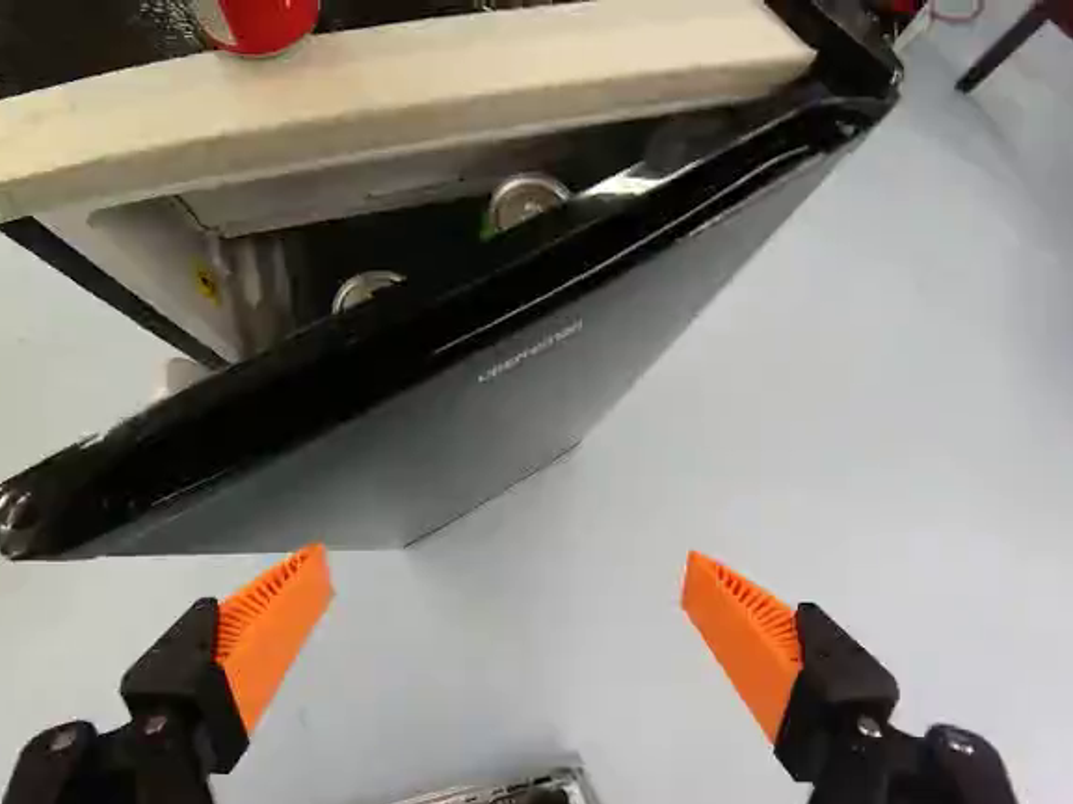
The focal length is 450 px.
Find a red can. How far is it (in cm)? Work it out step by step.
Location: (242, 26)
Edges: (203, 27), (313, 27)
Apparent size = 313 - 203 = 110 px
Actual size ≈ 5.3 cm
Depth = focal length · actual size / apparent size = 450 · 5.3 / 110 = 21.7 cm
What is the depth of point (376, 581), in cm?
92.2
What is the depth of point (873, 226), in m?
1.18
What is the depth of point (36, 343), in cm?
97.8
